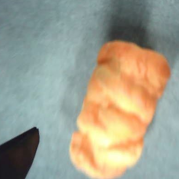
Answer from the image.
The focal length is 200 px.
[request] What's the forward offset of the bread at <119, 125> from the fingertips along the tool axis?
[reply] 1.9 cm
